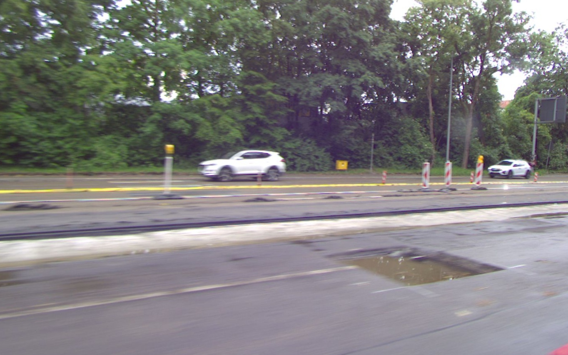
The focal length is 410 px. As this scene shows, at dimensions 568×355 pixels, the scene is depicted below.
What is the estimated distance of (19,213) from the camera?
29.9 feet

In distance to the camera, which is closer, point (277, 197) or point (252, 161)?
point (277, 197)

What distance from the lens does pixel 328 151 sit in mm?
32605

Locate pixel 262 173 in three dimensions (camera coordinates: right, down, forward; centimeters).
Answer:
(-112, -19, 2210)

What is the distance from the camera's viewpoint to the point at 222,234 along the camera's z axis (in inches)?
315

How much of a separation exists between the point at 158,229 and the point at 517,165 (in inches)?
1327

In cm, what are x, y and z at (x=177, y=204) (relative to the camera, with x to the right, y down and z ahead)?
(-281, 68, 1102)

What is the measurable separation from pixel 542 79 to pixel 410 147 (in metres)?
27.6

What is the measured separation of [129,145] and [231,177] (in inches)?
273

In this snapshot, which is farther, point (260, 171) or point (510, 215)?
point (260, 171)

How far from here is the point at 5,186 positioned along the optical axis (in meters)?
15.0

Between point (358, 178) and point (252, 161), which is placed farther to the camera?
point (358, 178)

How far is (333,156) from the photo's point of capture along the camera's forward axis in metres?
31.9

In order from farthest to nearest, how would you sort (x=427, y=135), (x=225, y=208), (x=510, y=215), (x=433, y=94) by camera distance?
(x=433, y=94)
(x=427, y=135)
(x=510, y=215)
(x=225, y=208)

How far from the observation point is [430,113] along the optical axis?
1360 inches

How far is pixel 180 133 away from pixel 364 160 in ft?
46.2

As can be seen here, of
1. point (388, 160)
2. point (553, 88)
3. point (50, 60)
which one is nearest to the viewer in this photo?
point (50, 60)

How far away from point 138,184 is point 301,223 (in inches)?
379

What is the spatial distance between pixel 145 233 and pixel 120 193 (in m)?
6.18

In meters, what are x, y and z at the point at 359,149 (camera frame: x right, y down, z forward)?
(5.98, -2.12, 31.96)

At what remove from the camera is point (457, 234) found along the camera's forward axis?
843 cm

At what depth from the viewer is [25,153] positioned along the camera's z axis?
20.9 m

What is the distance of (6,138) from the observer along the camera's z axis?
2019 cm
